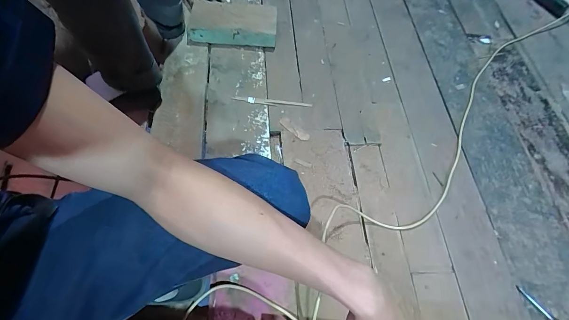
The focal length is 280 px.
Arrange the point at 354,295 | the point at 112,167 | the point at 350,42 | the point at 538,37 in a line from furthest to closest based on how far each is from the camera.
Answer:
1. the point at 538,37
2. the point at 350,42
3. the point at 354,295
4. the point at 112,167

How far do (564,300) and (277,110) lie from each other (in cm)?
83.3

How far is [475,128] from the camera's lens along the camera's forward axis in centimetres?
83.6

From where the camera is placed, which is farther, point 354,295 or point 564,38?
point 564,38

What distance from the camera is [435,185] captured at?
2.452ft

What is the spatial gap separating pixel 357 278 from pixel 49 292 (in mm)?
342

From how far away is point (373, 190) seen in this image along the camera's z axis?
2.427 ft

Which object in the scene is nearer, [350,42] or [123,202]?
[123,202]

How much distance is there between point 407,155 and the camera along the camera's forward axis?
0.799m

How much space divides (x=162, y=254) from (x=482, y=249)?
0.731m

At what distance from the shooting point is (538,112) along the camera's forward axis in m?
0.903

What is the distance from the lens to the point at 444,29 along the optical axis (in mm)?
1055

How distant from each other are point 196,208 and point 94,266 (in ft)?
0.547

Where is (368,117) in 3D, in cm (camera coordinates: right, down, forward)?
(25.5, -12.8, 85.6)

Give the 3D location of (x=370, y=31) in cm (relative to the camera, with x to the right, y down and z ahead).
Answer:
(30.6, -45.4, 100.0)

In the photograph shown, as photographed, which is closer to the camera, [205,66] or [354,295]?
[354,295]

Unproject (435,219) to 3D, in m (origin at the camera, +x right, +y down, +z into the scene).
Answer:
(0.379, 0.149, 0.707)

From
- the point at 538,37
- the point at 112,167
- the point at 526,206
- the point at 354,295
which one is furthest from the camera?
the point at 538,37

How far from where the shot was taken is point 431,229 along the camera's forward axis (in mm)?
698

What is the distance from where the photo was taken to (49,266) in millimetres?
324

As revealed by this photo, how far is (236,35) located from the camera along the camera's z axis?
3.008 feet

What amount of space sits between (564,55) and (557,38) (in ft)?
0.363

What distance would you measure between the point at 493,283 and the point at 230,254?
2.230 ft
